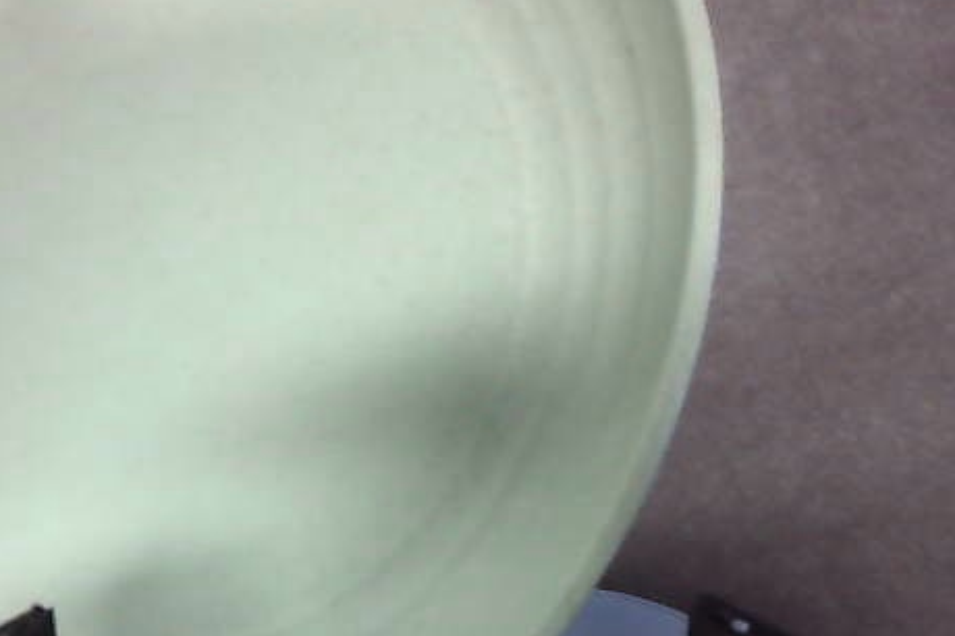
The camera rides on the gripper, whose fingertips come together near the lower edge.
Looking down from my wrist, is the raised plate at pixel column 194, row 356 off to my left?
yes
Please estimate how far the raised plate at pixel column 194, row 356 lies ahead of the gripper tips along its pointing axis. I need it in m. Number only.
0.073
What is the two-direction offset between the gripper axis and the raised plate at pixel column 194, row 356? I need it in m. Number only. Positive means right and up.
[-0.037, 0.020]
